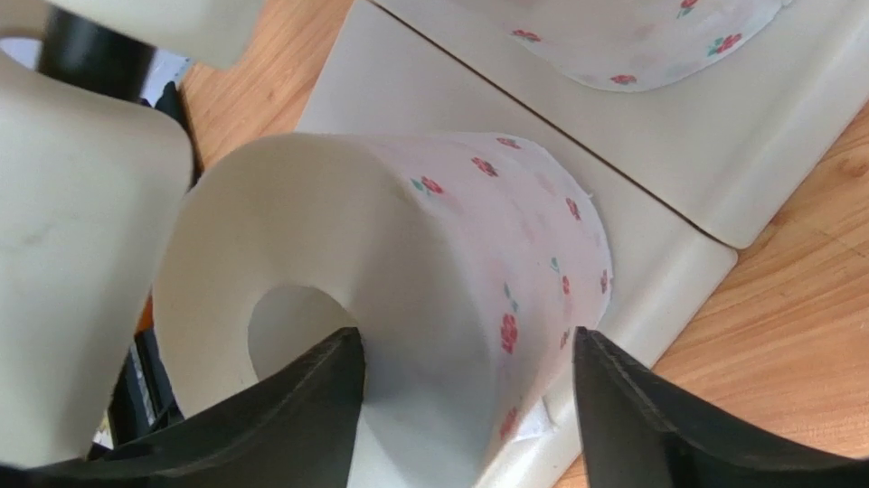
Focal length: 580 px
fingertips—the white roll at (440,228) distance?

3.6cm.

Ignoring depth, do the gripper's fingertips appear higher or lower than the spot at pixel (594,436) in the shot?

Higher.

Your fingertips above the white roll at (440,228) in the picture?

No.

